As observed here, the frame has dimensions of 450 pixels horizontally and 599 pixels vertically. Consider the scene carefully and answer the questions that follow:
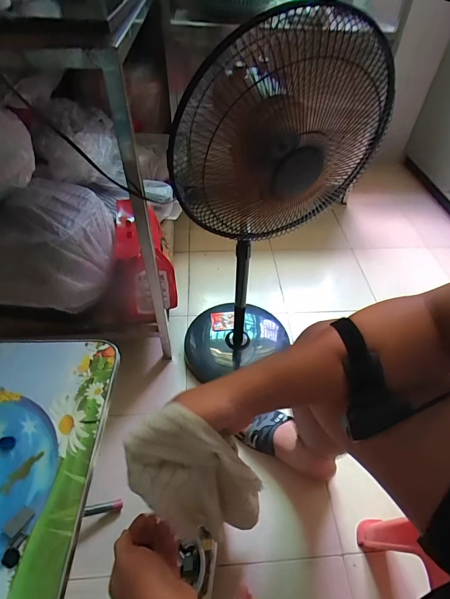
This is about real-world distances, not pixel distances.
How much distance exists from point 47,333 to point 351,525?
0.879 m

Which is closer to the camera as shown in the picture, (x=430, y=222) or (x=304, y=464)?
(x=304, y=464)

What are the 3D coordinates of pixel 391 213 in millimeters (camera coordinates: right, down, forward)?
(830, -425, 1667)

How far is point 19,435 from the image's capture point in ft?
1.269

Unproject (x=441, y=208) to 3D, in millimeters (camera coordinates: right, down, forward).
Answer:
(1086, -456, 1676)

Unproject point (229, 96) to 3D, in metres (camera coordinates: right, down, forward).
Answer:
(0.006, -0.239, 0.401)

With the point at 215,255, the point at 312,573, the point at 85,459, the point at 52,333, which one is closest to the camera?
the point at 85,459

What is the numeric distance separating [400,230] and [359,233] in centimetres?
22.0

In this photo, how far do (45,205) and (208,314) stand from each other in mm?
575

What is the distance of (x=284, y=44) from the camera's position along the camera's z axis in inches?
15.67

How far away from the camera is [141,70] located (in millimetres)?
1492

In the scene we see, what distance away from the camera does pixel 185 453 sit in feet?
1.070

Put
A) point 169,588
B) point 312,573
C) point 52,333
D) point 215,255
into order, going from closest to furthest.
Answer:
point 169,588
point 312,573
point 52,333
point 215,255

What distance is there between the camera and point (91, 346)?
1.547 feet

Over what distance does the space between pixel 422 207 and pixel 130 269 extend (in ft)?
4.978

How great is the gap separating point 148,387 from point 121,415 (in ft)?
0.343

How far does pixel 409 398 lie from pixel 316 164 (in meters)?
0.328

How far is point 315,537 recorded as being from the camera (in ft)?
2.420

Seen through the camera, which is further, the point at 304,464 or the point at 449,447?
the point at 304,464

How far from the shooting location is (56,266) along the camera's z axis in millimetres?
762

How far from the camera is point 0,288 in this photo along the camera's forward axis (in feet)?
2.690

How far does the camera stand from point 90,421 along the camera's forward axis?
1.307 feet

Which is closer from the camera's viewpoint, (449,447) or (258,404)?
(258,404)
